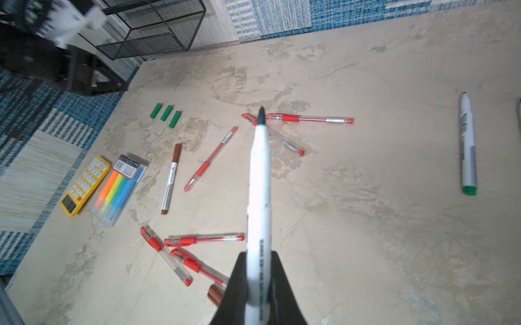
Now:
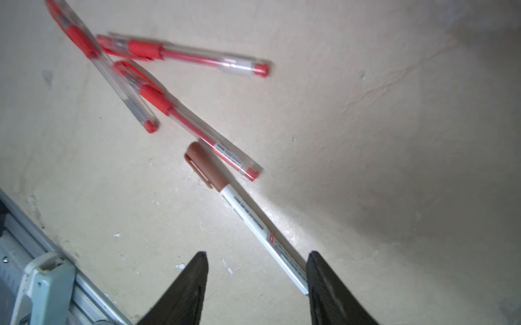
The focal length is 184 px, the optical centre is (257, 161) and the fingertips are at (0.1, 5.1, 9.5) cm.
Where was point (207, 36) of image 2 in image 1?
[216, 228]
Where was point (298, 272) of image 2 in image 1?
out of view
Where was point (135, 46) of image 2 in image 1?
[183, 240]
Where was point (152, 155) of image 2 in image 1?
[187, 302]
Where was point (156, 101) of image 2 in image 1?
[192, 266]
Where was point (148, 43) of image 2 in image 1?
[189, 237]
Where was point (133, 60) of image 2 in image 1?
[181, 247]
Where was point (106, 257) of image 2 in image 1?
out of view
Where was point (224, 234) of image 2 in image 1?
out of view
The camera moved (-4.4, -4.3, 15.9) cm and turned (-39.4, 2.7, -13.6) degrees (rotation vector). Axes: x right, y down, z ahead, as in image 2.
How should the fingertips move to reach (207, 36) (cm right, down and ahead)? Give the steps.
In image 1: (216, 228)
Lens distortion: small, but non-square pixels can throw off triangulation
Depth by eye ≈ 13.8 cm
Right of the camera ≈ -3.8 cm
Down from the camera ≈ -8.8 cm
From the fingertips = (right, down, depth) - fingertips = (-3.8, -8.8, 13.8) - (0.1, 5.1, 9.5) = (-3.9, -13.9, 4.3) cm
Between the fingers? no
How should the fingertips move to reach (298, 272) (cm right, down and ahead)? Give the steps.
In image 1: out of view, so can't triangulate
Depth by eye ≈ 14.4 cm
Right of the camera ≈ 3.2 cm
Down from the camera ≈ 8.2 cm
From the fingertips = (right, down, depth) - fingertips = (3.2, 8.2, 14.4) - (0.1, 5.1, 9.5) = (3.1, 3.1, 4.9) cm
Between the fingers? no
